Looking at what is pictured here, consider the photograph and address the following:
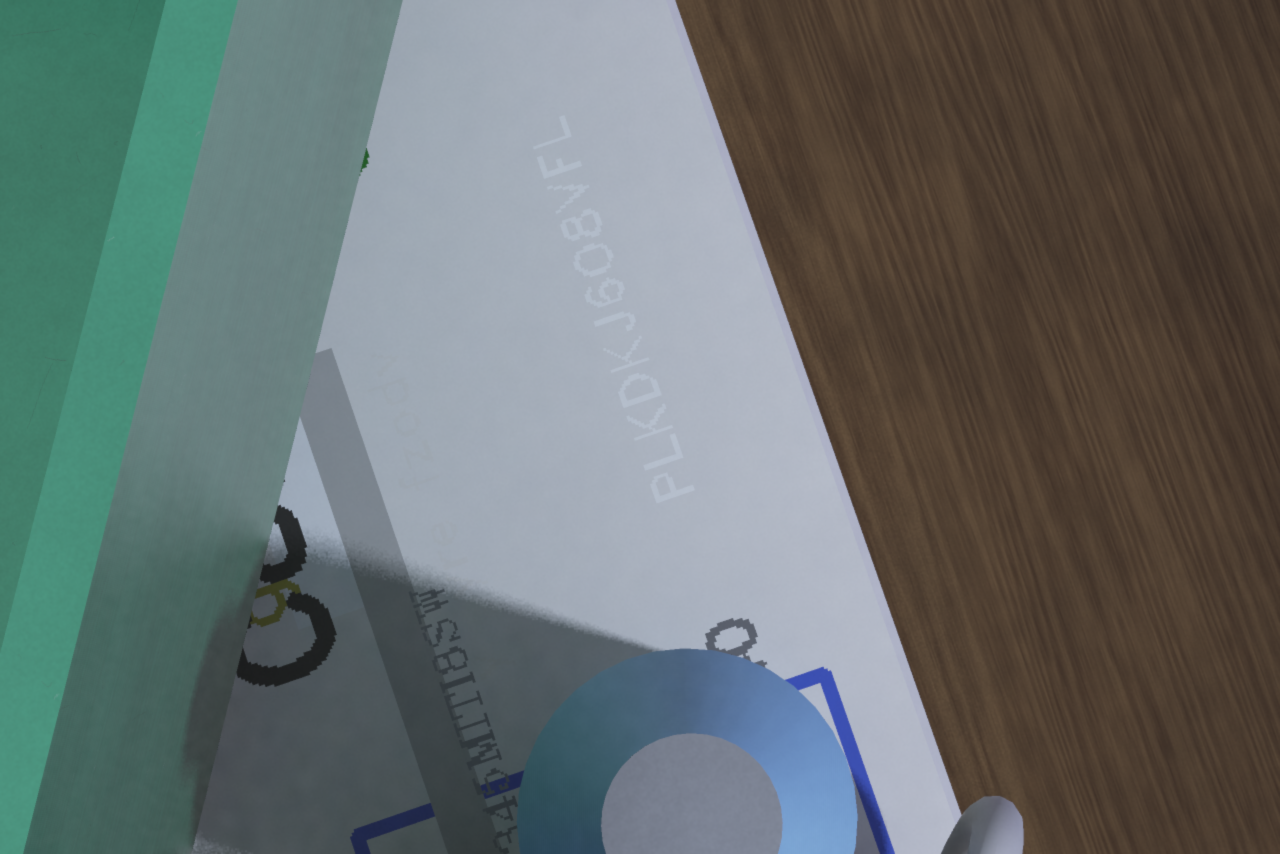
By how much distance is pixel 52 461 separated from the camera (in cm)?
54.1

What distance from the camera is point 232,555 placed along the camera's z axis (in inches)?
27.71

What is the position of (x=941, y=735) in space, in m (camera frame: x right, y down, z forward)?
(0.119, 0.122, 1.426)

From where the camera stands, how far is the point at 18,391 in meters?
0.76

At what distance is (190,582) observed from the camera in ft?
2.14

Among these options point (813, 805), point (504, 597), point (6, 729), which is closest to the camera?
point (6, 729)

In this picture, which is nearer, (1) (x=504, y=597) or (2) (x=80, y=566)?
(2) (x=80, y=566)

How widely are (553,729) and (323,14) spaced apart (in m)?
0.14

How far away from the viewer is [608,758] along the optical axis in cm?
62.1

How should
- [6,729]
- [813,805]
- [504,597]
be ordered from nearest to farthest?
[6,729]
[813,805]
[504,597]

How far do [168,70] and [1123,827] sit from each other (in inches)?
36.99

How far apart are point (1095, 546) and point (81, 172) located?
2.428 ft

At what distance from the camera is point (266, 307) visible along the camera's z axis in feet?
2.19

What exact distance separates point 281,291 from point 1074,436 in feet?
2.60

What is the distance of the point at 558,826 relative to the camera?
2.065ft

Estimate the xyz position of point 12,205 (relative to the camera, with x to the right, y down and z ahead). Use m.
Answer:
(-0.133, -0.047, 0.764)

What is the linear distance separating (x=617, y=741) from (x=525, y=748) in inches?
5.35

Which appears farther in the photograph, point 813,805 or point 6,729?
point 813,805

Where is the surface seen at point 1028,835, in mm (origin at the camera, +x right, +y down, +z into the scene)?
(154, 161, 1423)

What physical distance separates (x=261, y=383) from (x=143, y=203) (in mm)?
143

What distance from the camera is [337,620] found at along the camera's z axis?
2.490 ft

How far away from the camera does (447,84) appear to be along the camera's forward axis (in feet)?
2.52
